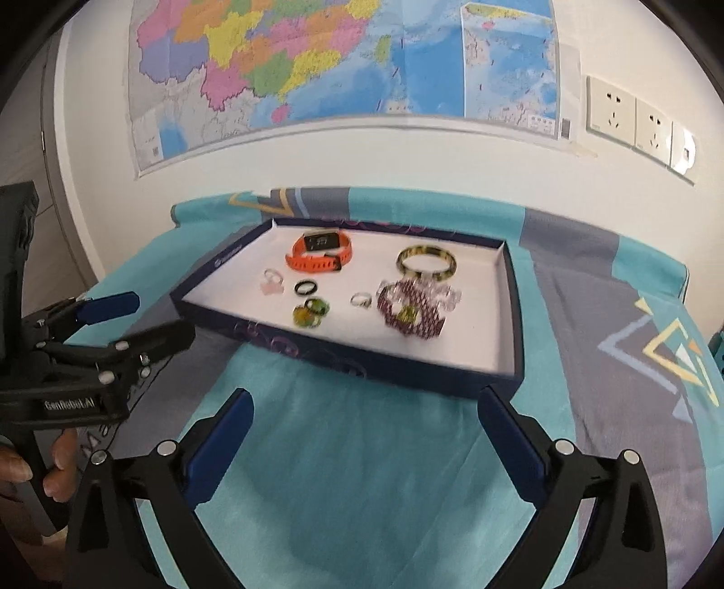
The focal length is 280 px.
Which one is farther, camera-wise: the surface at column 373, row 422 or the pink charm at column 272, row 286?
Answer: the pink charm at column 272, row 286
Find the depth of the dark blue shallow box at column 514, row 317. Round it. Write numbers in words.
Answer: eighteen centimetres
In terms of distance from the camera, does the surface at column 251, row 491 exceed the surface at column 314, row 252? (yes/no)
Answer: no
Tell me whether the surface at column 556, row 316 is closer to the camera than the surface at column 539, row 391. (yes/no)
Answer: no
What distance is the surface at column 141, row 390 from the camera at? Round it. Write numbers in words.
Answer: seventeen centimetres
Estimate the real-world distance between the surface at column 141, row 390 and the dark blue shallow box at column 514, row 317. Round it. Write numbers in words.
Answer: thirty centimetres
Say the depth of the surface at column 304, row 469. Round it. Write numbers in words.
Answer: thirteen centimetres
